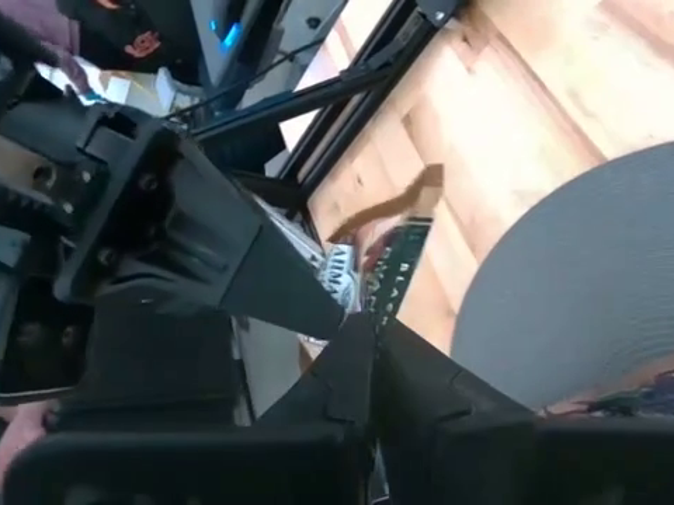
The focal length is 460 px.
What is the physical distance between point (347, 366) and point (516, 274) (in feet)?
1.175

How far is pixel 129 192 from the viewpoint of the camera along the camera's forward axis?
0.131m

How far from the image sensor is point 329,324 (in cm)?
13.9

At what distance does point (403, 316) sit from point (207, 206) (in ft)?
1.270

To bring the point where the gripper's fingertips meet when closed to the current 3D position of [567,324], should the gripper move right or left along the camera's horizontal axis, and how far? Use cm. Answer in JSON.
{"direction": "right", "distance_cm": 17.3}

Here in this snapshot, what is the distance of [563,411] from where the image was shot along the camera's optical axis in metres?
0.307

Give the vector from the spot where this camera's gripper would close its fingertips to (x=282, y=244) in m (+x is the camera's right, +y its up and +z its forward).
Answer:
(-0.025, 0.022, 0.031)

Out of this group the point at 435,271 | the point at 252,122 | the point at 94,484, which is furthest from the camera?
the point at 252,122

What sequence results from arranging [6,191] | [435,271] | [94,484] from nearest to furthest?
[94,484]
[6,191]
[435,271]

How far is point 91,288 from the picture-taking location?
13.5 cm

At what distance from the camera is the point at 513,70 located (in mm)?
420

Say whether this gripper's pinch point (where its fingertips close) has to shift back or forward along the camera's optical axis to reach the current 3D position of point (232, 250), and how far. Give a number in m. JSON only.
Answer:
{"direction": "forward", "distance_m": 0.031}

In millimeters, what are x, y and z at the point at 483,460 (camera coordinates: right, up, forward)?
(16, -22, 48)

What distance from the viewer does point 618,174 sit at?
1.114 ft

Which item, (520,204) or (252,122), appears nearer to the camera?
(520,204)

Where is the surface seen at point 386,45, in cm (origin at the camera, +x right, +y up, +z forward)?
(6.0, 24.9, 54.7)

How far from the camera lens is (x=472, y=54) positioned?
45.8cm

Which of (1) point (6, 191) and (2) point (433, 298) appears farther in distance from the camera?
(2) point (433, 298)

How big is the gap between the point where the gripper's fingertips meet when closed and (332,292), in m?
0.036

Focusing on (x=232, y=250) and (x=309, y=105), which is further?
(x=309, y=105)

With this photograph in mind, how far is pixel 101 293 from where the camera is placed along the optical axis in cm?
13.8

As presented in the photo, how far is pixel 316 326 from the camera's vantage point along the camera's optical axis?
139 mm

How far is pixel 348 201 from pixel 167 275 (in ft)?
1.539

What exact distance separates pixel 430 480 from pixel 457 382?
15 millimetres

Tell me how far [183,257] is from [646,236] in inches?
12.61

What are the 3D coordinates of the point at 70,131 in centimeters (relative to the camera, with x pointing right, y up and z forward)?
(-7.8, 3.6, 13.1)

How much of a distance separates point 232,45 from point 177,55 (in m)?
1.315
